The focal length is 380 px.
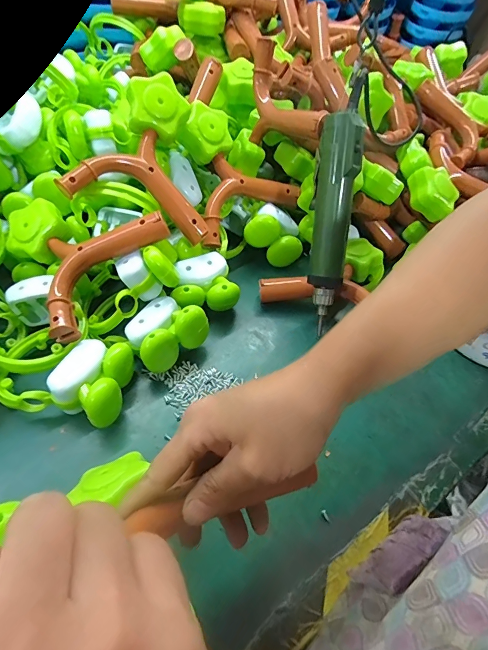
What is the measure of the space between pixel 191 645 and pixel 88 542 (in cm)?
4.3

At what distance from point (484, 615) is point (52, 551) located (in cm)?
17.6

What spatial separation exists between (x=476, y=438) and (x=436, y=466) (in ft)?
0.220

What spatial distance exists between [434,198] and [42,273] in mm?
489

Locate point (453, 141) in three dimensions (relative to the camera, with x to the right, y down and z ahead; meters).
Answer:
(0.341, -0.299, 0.620)

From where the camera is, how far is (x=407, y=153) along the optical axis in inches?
21.15

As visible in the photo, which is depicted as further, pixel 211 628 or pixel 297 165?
pixel 297 165

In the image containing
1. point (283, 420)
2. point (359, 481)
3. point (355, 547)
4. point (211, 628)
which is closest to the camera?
point (283, 420)

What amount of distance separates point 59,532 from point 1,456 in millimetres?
323

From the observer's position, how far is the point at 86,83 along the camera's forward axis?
0.523 meters

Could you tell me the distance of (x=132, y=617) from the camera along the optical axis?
10.2cm

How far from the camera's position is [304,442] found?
20.9 centimetres

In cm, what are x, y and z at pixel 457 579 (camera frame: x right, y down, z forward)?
(10.1, 12.0, 18.0)

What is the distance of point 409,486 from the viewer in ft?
1.220

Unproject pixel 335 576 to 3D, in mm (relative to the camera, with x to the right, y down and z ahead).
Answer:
(76, 210, 316)

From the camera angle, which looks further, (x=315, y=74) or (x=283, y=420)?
(x=315, y=74)

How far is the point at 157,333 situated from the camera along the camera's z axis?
1.289ft

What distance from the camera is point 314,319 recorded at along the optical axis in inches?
19.47

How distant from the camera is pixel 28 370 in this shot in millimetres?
377

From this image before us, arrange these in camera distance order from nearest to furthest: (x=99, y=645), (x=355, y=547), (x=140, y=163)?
(x=99, y=645), (x=355, y=547), (x=140, y=163)

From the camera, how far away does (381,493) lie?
366 millimetres

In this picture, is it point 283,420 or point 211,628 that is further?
point 211,628

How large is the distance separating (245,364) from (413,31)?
869 mm
